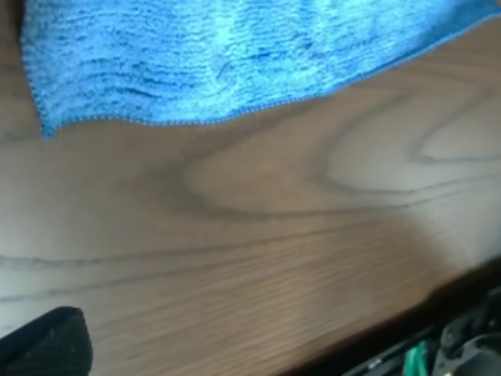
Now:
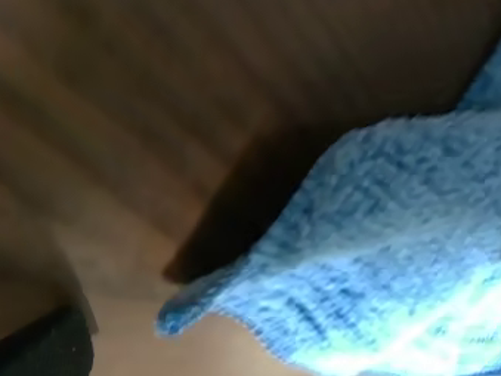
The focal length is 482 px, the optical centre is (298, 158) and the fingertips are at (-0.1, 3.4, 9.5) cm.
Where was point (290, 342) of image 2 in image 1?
[145, 111]
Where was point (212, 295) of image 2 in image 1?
[47, 107]
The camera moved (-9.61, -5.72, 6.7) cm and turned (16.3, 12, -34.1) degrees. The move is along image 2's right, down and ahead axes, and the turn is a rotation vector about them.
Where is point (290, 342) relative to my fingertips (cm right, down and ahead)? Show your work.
Same point in image 1: (145, 111)
Lens distortion: small
Without the rotation = (145, 111) rotated by (-16.3, -12, 34.1) degrees = (51, 128)
Parallax in x = 51 - 290 = -239 px
Pixels from centre = 51 - 298 = -247 px
Depth = (focal length × move right - pixels from centre × move ahead) / parallax = (482 × (-9.61) - (-247) × 6.7) / (-239) = (-4632.02 - (-1654.9)) / (-239) = -2977.12 / (-239) = 12.5 cm
Right of the camera = (x - centre x) × depth / focal length = (290 - 298) × 12.5 / 482 = -0.2 cm
Down from the camera = (y - centre y) × depth / focal length = (342 - 158) × 12.5 / 482 = 4.8 cm
From the fingertips = (right, down, depth) - fingertips = (-0.2, 4.8, 12.5) - (-0.1, 3.4, 9.5) = (-0.1, 1.4, 3.0) cm
Between the fingers? no
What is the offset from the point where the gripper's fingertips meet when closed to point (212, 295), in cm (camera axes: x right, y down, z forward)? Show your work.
Same point in image 1: (47, 107)
Lens distortion: small
Without the rotation = (47, 107) rotated by (-16.3, -12, 34.1) degrees = (-39, 62)
Parallax in x = -39 - 212 = -251 px
Pixels from centre = -39 - 298 = -337 px
Depth = (focal length × move right - pixels from centre × move ahead) / parallax = (482 × (-9.61) - (-337) × 6.7) / (-251) = (-4632.02 - (-2257.9)) / (-251) = -2374.12 / (-251) = 9.5 cm
Right of the camera = (x - centre x) × depth / focal length = (212 - 298) × 9.5 / 482 = -1.7 cm
Down from the camera = (y - centre y) × depth / focal length = (295 - 158) × 9.5 / 482 = 2.7 cm
From the fingertips = (right, down, depth) - fingertips = (-1.7, 2.7, 9.5) - (-0.1, 3.4, 9.5) = (-1.6, -0.7, 0.0) cm
Between the fingers? yes
